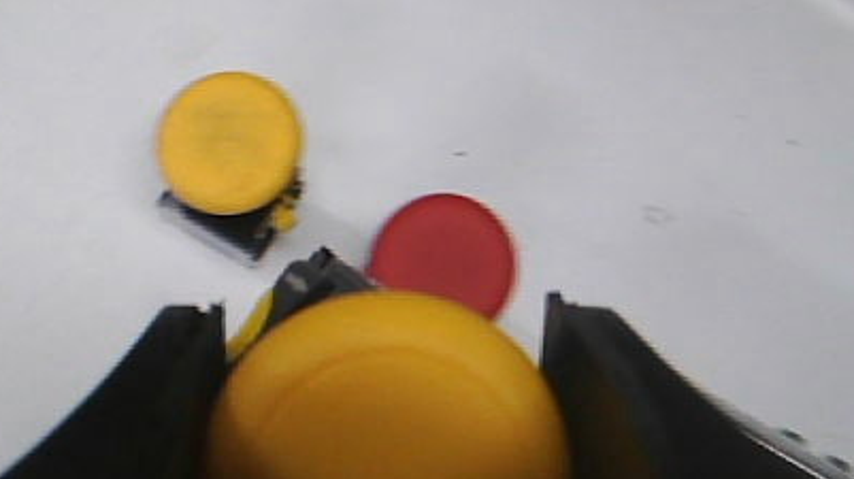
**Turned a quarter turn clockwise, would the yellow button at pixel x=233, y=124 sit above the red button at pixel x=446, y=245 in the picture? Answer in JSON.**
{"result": "yes"}

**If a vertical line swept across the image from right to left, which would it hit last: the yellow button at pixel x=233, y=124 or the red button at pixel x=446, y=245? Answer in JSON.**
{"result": "the yellow button"}

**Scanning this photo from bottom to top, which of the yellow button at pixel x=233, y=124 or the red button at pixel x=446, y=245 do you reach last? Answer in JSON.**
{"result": "the yellow button"}

